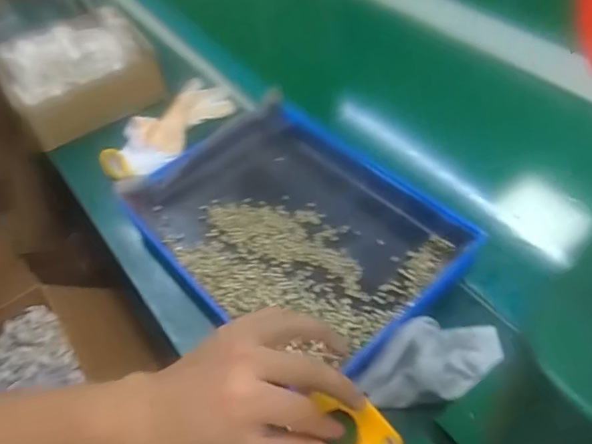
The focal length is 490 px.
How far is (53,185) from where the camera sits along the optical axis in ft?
6.282

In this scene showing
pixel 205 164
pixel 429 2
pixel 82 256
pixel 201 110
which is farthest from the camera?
pixel 429 2

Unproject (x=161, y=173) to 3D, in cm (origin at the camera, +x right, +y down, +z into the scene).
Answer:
(-15.7, -5.7, 57.3)

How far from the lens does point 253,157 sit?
617mm

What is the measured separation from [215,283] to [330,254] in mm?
122

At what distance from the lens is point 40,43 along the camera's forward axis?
72.6cm

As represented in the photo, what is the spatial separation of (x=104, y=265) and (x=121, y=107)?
0.679m

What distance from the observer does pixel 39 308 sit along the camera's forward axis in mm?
1034

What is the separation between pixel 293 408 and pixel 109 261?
1.109 metres

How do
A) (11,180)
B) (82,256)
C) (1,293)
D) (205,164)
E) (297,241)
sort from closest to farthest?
(297,241) < (205,164) < (1,293) < (82,256) < (11,180)

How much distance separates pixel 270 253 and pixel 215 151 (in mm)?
173

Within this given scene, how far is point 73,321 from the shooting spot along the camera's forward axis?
1.090m

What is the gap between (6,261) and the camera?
1042 millimetres

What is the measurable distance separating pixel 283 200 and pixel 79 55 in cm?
38.8

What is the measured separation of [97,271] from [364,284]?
3.262ft

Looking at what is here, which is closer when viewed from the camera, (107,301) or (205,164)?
(205,164)

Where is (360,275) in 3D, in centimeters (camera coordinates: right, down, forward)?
(6.4, 5.3, 49.0)

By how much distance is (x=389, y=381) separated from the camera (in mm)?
412

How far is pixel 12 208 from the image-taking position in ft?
6.414

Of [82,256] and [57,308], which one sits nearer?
[57,308]

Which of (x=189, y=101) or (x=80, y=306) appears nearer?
(x=189, y=101)

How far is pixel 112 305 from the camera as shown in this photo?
3.650 ft

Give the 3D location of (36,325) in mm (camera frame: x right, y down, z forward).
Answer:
(-532, 213, 1007)
